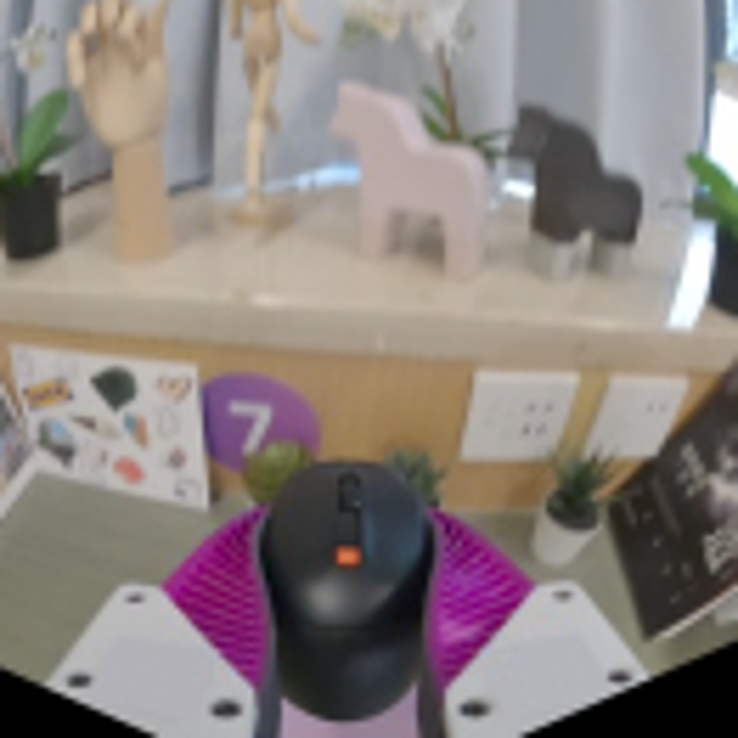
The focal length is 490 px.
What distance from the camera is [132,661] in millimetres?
72

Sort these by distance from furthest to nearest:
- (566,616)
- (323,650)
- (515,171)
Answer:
(515,171)
(323,650)
(566,616)

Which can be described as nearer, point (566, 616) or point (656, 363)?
point (566, 616)

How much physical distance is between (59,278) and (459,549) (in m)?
0.41

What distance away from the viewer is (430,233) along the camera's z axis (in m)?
0.51

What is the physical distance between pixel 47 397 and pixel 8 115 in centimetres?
47.4

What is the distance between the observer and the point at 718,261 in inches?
15.19

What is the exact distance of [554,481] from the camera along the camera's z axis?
44.7 centimetres

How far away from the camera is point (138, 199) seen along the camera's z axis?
14.92 inches

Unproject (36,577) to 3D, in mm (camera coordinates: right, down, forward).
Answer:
(-295, 201, 342)

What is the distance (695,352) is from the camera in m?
0.37

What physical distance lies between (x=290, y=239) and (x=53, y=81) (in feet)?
1.61

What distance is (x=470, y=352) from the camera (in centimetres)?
37.3

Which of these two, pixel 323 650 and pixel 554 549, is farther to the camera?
pixel 554 549

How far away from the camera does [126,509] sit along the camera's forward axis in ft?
1.42

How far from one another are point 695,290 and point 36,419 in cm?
70.6

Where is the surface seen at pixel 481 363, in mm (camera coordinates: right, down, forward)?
(88, -3, 379)

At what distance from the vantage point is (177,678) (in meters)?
0.07

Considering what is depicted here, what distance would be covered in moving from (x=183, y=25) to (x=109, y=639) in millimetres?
695

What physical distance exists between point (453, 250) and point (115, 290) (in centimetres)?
28.0

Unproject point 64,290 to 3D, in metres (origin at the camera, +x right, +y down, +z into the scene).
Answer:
(-0.257, -0.062, 0.357)

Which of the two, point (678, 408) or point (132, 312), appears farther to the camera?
point (678, 408)

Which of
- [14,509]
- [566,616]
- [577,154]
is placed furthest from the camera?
[14,509]
